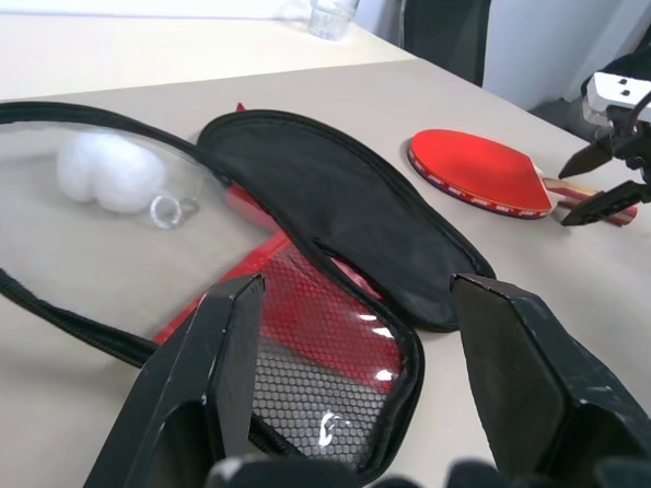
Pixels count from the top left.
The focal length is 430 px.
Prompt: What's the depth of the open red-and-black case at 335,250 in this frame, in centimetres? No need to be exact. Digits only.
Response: 29

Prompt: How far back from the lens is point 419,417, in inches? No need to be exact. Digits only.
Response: 8

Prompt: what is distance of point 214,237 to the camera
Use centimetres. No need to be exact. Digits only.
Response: 28

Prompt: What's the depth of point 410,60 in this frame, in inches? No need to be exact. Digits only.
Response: 30

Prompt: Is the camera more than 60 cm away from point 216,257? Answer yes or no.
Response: no

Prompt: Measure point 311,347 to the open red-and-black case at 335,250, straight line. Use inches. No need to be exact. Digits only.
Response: 3

